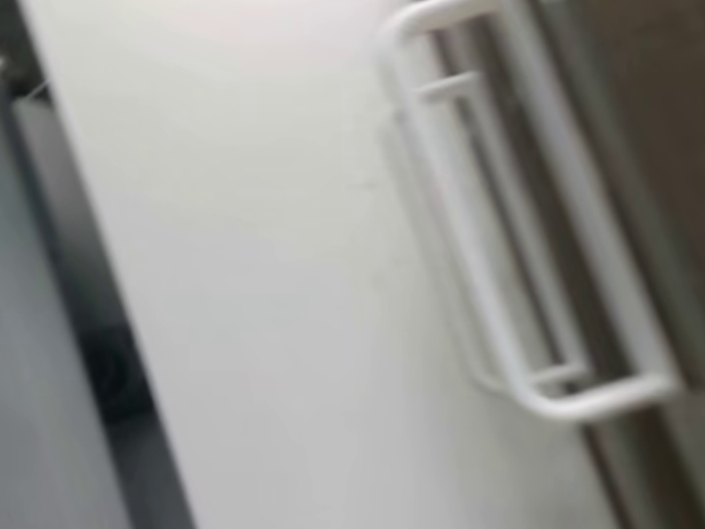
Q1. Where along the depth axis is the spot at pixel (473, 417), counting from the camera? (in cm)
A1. roughly 36.5 cm

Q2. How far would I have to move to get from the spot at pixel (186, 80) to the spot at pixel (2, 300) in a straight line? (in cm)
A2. roughly 24.4 cm

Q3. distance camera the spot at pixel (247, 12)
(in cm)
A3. roughly 38.8 cm

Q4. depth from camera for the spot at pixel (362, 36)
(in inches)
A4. roughly 15.1 in

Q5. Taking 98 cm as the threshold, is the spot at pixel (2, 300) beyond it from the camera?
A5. no

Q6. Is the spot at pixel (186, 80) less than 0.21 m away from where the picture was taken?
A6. no

